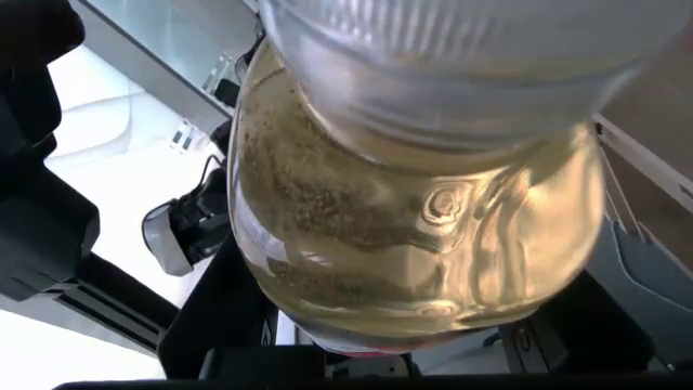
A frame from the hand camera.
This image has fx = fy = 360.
How far does the camera sit from the point at (x=650, y=310)?
[A] 38 in [B] 19 in

A

checking depth order, the point at (x=681, y=254) or the point at (x=641, y=276) nearer the camera?
[A] the point at (x=681, y=254) [B] the point at (x=641, y=276)

A

How far is the point at (x=650, y=282) from me, looking through this camera?
[A] 132 in [B] 39 in [C] 243 in [D] 72 in

B

The point at (x=630, y=295) is how far from the camera?
[A] 61 in [B] 40 in

B

Quick one: depth of the point at (x=618, y=281)?
[A] 162 in [B] 82 in [C] 41 in [D] 321 in

C

Let me know the depth of the point at (x=630, y=268).
[A] 23 in [B] 41 in [C] 13 in

B

